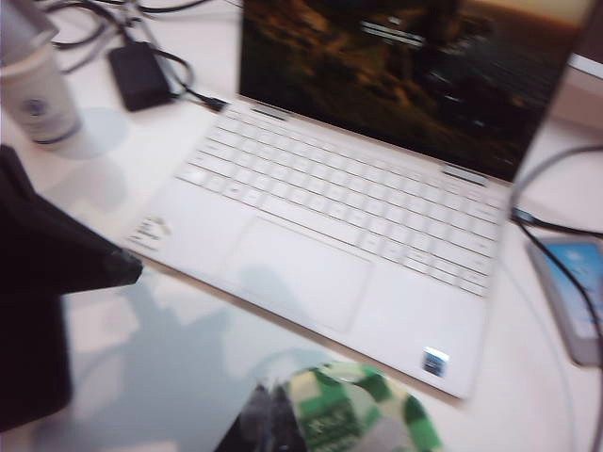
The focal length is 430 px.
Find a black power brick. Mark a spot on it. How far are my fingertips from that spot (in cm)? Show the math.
Where the fingertips would meet: pixel (266, 391), depth ≈ 9.6 cm
Black power brick: pixel (138, 75), depth ≈ 46.2 cm
Forward = object depth - fingertip depth = 46.2 - 9.6 = 36.6 cm
Right of the fingertips ≈ -17.2 cm
Down from the fingertips ≈ -19.7 cm
Total distance = sqrt(forward^2 + right^2 + down^2) = sqrt(36.6^2 + (-17.2)^2 + (-19.7)^2) = 45.0 cm
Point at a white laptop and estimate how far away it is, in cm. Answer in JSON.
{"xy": [356, 235], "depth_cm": 36.7}
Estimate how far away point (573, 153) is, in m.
0.435
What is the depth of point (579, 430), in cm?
28.9
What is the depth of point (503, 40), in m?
0.348
